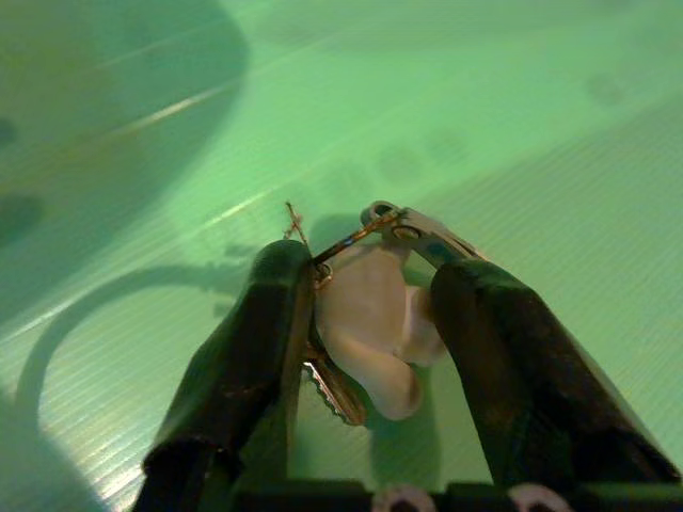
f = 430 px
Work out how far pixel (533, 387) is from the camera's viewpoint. 2.4 in
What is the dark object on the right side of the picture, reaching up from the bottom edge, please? A gripper finger
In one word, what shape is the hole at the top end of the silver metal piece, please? Round
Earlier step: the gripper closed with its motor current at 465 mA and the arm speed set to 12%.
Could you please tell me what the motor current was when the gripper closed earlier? 465 mA
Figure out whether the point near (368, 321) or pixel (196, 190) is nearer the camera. the point near (368, 321)
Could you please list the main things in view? Two dark gripper fingers, a keyring with a key and a pale figure, a green surface
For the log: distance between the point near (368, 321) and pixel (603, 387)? 2.0 in
